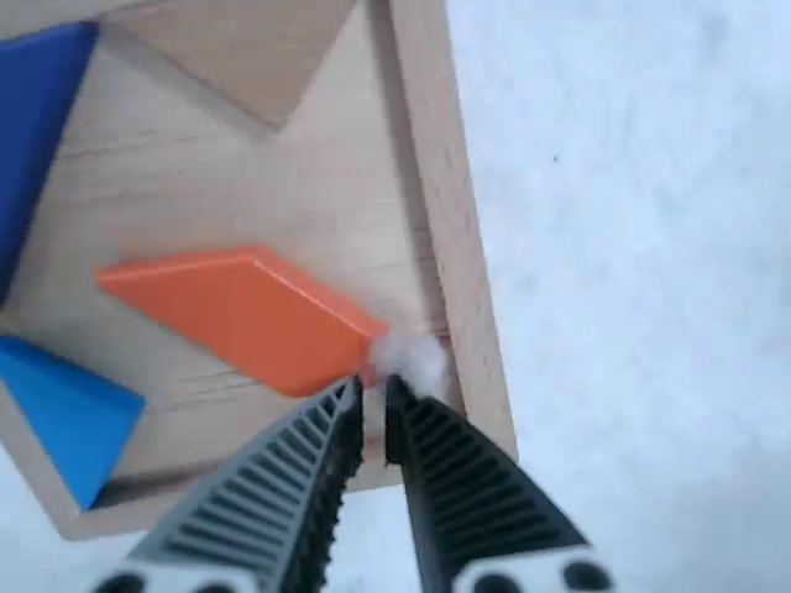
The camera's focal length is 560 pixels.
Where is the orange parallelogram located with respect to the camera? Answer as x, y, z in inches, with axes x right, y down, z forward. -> (-1.3, 0.0, 4.8)
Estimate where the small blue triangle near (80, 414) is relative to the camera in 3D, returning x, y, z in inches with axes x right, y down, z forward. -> (-2.9, 1.1, 5.1)
